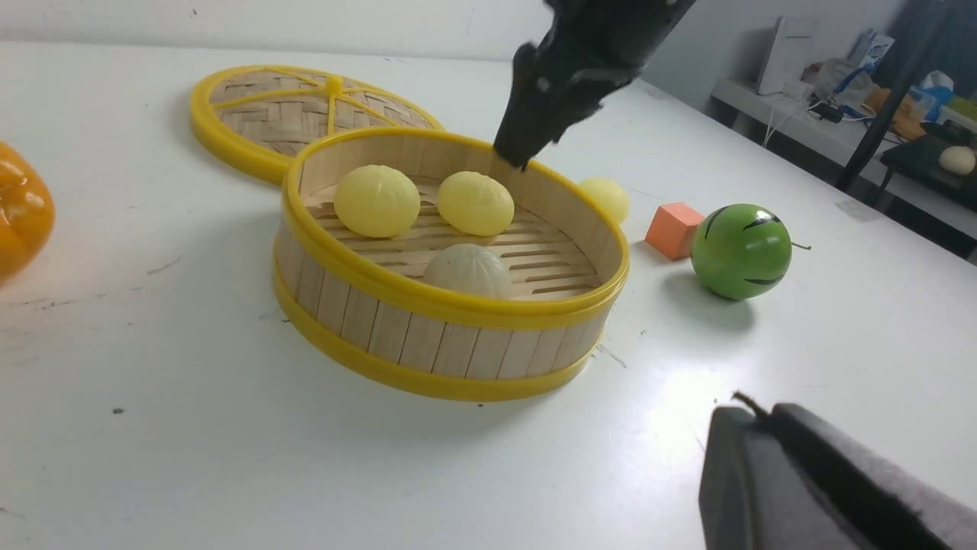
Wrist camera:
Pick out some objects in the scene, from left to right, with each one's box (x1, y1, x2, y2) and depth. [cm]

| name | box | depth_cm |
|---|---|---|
| orange bell pepper | [0, 141, 55, 283] | 34.4 |
| woven steamer lid | [190, 66, 443, 184] | 54.9 |
| yellow bamboo steamer basket | [274, 128, 629, 401] | 36.2 |
| orange block | [645, 202, 704, 260] | 59.7 |
| green toy watermelon | [691, 204, 792, 300] | 52.7 |

